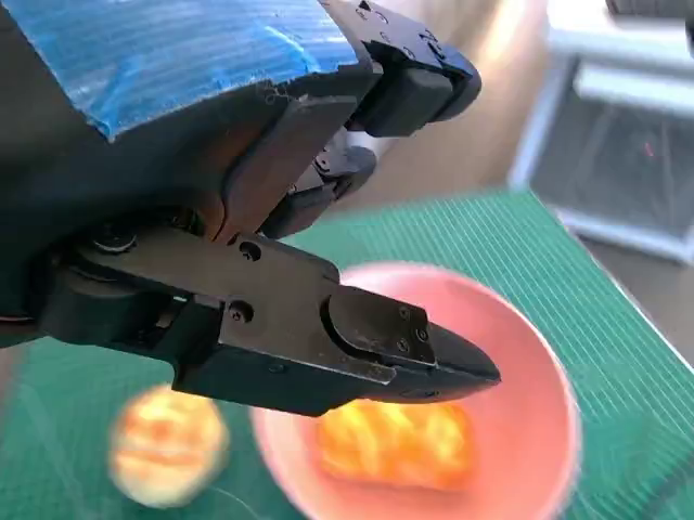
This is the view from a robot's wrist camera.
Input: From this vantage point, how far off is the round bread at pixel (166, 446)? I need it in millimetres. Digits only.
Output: 281
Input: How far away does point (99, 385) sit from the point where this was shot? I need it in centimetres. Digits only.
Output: 37.6
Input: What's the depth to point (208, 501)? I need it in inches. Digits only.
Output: 12.2
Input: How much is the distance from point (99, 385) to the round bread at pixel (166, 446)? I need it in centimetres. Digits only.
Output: 13.8
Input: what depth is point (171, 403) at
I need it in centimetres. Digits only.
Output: 30.1
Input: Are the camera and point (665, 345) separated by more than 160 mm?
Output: yes
